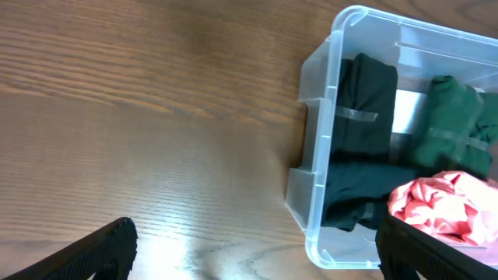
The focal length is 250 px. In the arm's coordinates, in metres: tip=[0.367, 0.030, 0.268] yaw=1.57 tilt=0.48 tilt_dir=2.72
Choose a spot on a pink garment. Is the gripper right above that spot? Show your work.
Pink garment: pixel (445, 203)
Going straight down, the gripper lands at: (210, 160)
Error right in the image ≈ 0.301 m
Error up in the image ≈ -0.052 m
Image right, in the arm's axes = (cos(yaw), sin(yaw)) = (cos(1.57), sin(1.57)) = (0.001, 1.000)
Image up, in the arm's axes = (-sin(yaw), cos(yaw)) = (-1.000, 0.001)
Move = error right × image right + error up × image up = 0.301 × (0.001, 1.000) + (-0.052) × (-1.000, 0.001) = (0.052, 0.301) m
Target = tip + move = (0.367, 0.030) + (0.052, 0.301) = (0.419, 0.331) m
Length of the move = √(0.052² + 0.301²) = 0.305 m
Lined up (within 0.02 m)? 0.305 ≥ 0.02, so no
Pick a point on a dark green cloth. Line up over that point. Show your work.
Dark green cloth: pixel (362, 181)
Going straight down, the gripper lands at: (210, 160)
Error right in the image ≈ 0.189 m
Error up in the image ≈ -0.023 m
Image right, in the arm's axes = (cos(yaw), sin(yaw)) = (cos(1.57), sin(1.57)) = (0.001, 1.000)
Image up, in the arm's axes = (-sin(yaw), cos(yaw)) = (-1.000, 0.001)
Move = error right × image right + error up × image up = 0.189 × (0.001, 1.000) + (-0.023) × (-1.000, 0.001) = (0.023, 0.189) m
Target = tip + move = (0.367, 0.030) + (0.023, 0.189) = (0.390, 0.219) m
Length of the move = √(0.023² + 0.189²) = 0.190 m
Lined up already (within 0.02 m)? 0.190 ≥ 0.02, so no
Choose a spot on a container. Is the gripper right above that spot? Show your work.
Container: pixel (429, 50)
Going straight down, the gripper lands at: (210, 160)
Error right in the image ≈ 0.263 m
Error up in the image ≈ 0.144 m
Image right, in the arm's axes = (cos(yaw), sin(yaw)) = (cos(1.57), sin(1.57)) = (0.001, 1.000)
Image up, in the arm's axes = (-sin(yaw), cos(yaw)) = (-1.000, 0.001)
Move = error right × image right + error up × image up = 0.263 × (0.001, 1.000) + 0.144 × (-1.000, 0.001) = (-0.144, 0.263) m
Target = tip + move = (0.367, 0.030) + (-0.144, 0.263) = (0.223, 0.293) m
Length of the move = √((-0.144)² + 0.263²) = 0.300 m
Lined up (within 0.02 m)? 0.300 ≥ 0.02, so no
